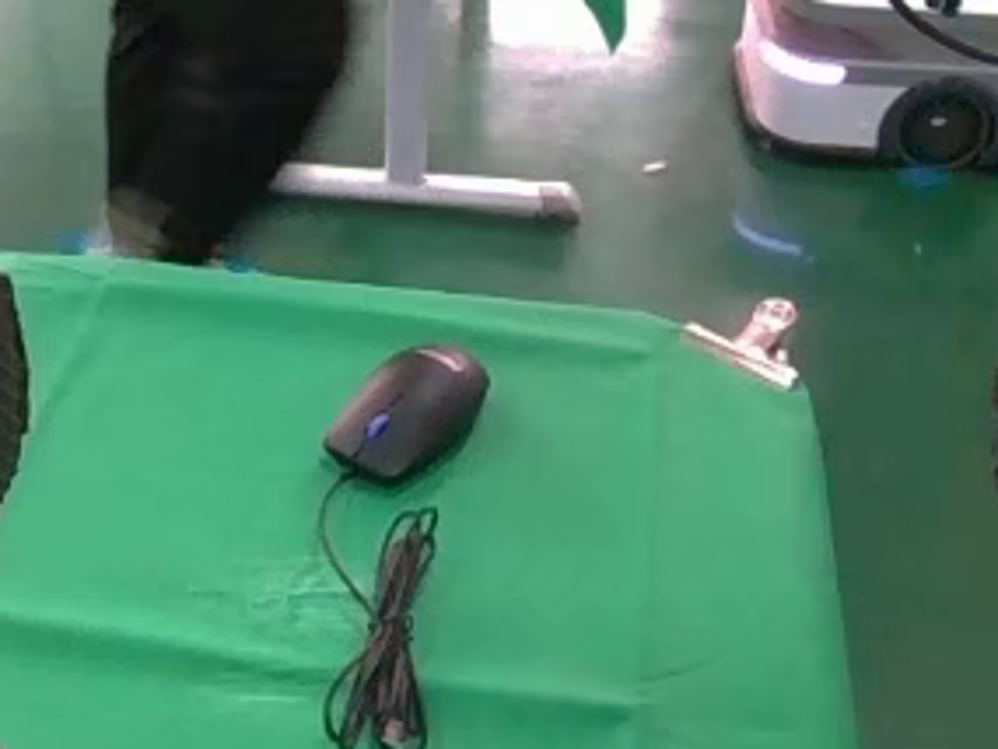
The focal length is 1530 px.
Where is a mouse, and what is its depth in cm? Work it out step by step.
Position in the image: (404, 414)
Opposite edges: (361, 478), (462, 352)
Size in the image = √((462 − 361)² + (478 − 352)²) = 161 px
Actual size ≈ 9.4 cm
Depth = focal length × actual size ÷ size in the image = 1530 × 9.4 ÷ 161 = 89.3 cm
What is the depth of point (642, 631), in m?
0.747
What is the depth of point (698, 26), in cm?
299.2
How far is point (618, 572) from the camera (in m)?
0.782
